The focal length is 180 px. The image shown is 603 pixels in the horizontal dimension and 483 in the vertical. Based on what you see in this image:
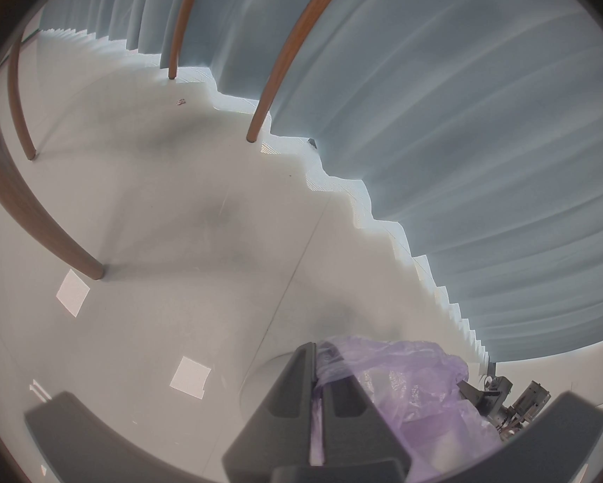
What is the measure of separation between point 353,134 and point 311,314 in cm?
40.6

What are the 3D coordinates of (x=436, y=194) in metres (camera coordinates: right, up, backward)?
(0.323, 0.118, -0.367)

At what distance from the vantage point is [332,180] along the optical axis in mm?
530

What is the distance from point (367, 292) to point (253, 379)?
34.3 cm

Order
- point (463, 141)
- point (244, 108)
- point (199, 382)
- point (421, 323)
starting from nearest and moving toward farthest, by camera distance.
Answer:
point (199, 382) < point (463, 141) < point (244, 108) < point (421, 323)

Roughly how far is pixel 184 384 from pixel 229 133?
52.3cm

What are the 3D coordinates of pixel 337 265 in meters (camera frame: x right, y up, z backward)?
(0.086, -0.059, -0.432)

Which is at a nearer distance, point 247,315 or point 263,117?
point 247,315

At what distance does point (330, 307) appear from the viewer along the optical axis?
38.7cm

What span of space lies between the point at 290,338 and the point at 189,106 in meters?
0.60

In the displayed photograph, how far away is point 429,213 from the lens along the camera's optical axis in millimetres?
498

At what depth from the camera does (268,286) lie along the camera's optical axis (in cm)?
33.3

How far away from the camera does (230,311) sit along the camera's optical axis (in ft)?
0.93

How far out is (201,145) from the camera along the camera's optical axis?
352 millimetres

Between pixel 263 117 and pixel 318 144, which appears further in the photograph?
pixel 318 144

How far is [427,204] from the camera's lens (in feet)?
1.57

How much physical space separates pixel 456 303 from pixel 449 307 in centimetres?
12.2

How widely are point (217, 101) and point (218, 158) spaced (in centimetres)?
22.1

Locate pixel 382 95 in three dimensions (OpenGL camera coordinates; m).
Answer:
(0.160, 0.302, -0.294)

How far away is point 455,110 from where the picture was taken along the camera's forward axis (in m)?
0.26

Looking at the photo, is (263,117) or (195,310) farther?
(263,117)

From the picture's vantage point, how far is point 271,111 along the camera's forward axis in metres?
0.40

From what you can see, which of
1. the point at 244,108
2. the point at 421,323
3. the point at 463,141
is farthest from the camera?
the point at 421,323
